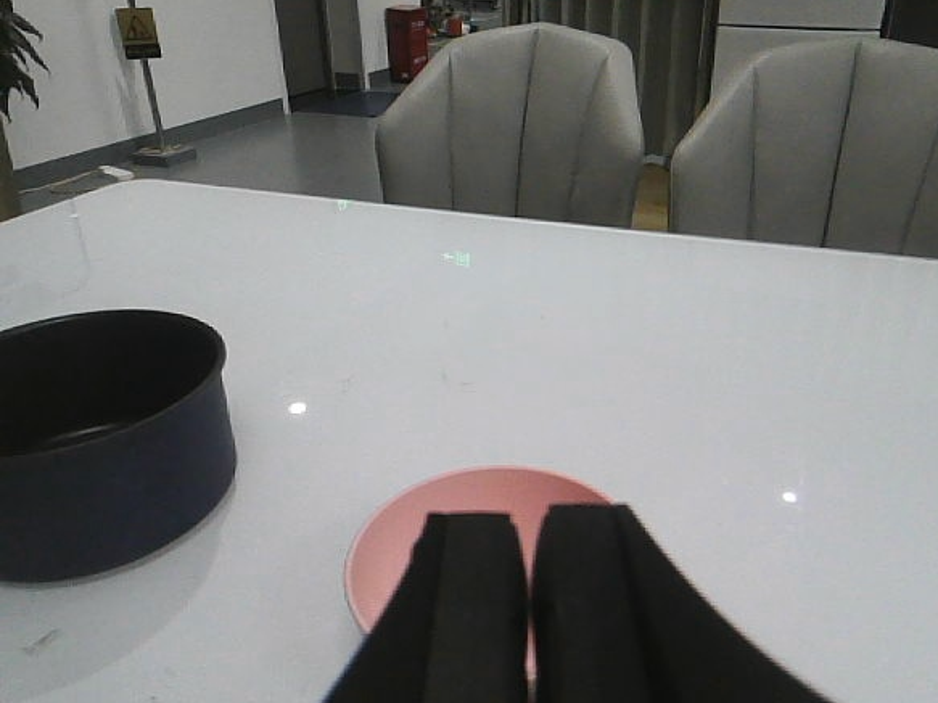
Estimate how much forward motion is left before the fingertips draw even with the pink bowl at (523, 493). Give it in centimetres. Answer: around 25.7cm
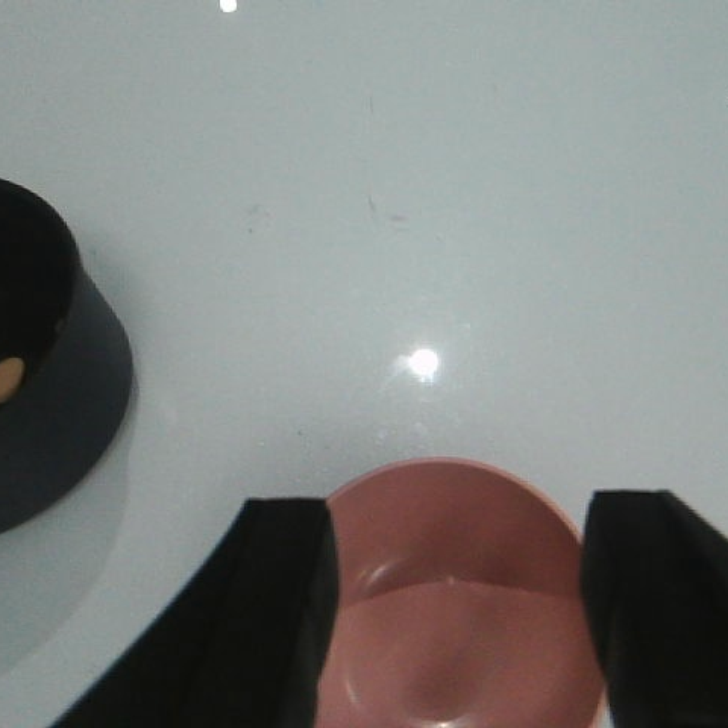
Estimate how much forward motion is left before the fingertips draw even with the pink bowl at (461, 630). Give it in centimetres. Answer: around 16.1cm
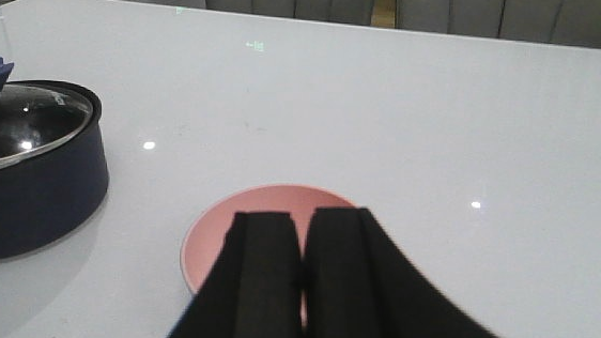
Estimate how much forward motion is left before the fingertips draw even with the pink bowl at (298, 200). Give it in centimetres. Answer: around 25.9cm
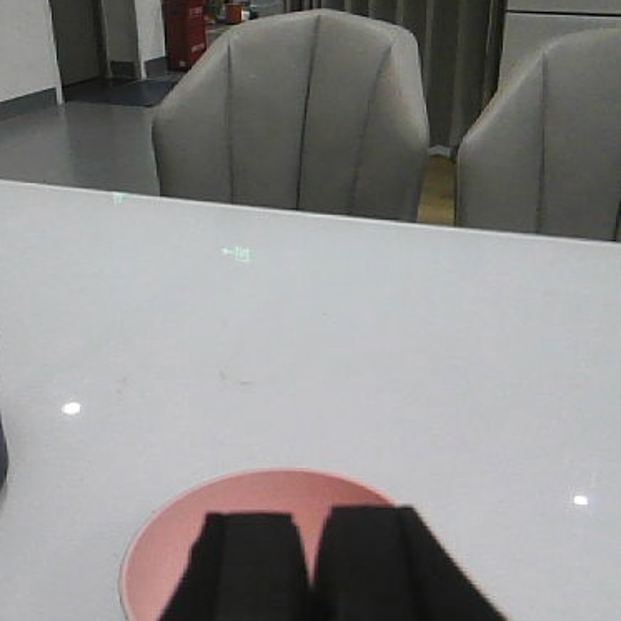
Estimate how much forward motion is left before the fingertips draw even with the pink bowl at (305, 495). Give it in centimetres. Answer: around 25.7cm
